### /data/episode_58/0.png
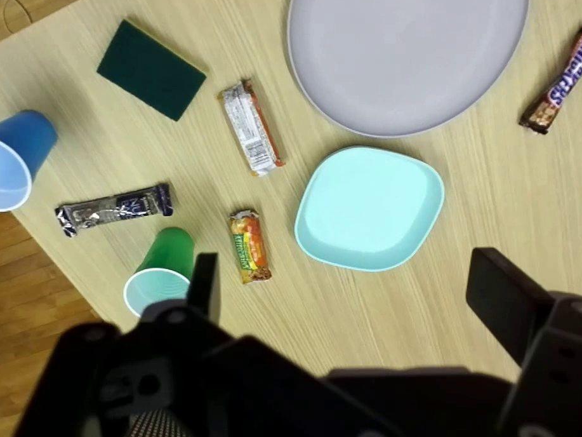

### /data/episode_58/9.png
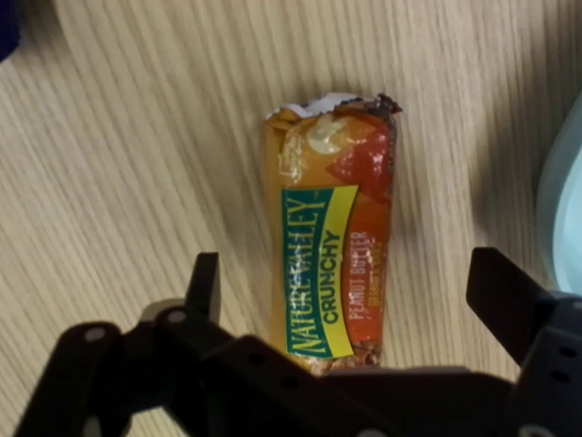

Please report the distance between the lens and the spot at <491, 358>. 22 cm.
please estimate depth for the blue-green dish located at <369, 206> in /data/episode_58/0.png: 66 cm.
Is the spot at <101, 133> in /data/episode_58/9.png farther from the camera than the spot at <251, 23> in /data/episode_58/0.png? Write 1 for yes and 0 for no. 0
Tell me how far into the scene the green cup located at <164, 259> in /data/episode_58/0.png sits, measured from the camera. 58 cm.
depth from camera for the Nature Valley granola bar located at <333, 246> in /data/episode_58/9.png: 16 cm.
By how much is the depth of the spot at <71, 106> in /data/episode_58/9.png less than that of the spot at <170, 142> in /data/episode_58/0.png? 44 cm.
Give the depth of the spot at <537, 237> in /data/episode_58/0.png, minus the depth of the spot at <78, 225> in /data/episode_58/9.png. 55 cm.
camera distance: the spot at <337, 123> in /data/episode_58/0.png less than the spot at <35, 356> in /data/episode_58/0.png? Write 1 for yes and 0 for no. 1
